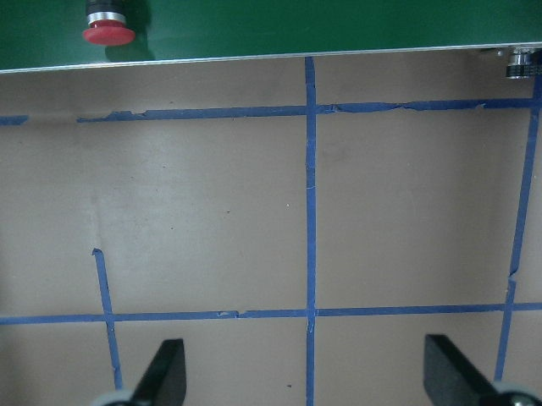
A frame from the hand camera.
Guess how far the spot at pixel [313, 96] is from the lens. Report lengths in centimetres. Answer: 41.2 cm.
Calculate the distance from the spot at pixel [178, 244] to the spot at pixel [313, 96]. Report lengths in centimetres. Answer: 22.4 cm.
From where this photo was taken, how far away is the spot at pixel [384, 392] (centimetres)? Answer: 50.4 cm.
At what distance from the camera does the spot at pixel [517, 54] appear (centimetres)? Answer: 36.2 cm.
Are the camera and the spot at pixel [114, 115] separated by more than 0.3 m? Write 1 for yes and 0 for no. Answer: 1
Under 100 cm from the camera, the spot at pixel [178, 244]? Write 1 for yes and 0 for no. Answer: 1
